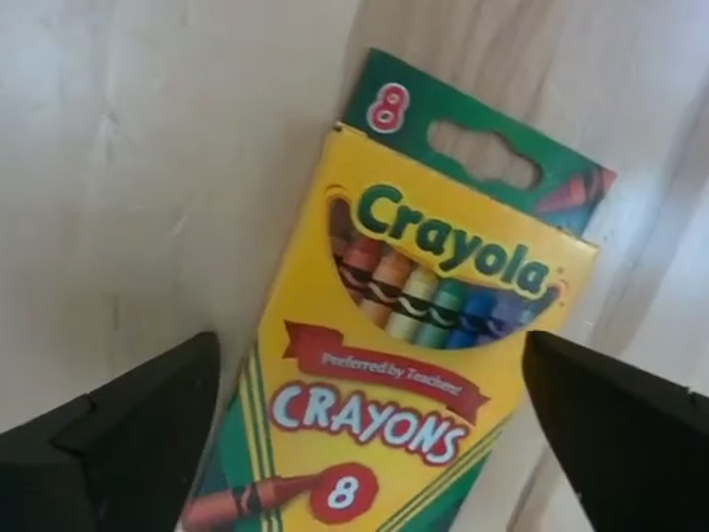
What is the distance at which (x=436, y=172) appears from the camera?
0.328 ft

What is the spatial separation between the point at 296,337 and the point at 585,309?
0.084 m

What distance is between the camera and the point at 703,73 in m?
0.123

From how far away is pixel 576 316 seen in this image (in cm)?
13.5

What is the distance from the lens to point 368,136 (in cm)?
10.2

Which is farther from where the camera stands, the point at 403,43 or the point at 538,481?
the point at 538,481

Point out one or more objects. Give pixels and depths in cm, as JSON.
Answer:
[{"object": "crayon box", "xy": [429, 333], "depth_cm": 10.9}]

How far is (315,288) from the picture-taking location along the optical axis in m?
0.099

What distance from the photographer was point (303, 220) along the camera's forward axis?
95mm

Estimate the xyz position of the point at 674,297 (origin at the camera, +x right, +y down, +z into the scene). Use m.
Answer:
(0.094, 0.009, 0.143)

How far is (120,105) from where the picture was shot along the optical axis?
3.45 inches

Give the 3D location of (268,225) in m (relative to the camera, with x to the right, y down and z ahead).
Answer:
(-0.019, -0.009, 0.102)

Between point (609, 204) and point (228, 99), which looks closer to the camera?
point (228, 99)

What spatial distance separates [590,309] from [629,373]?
0.179ft

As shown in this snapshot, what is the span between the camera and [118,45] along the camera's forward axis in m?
0.085

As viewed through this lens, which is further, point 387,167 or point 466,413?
point 466,413

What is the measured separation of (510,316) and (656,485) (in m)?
0.048

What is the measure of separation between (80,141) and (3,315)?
38mm
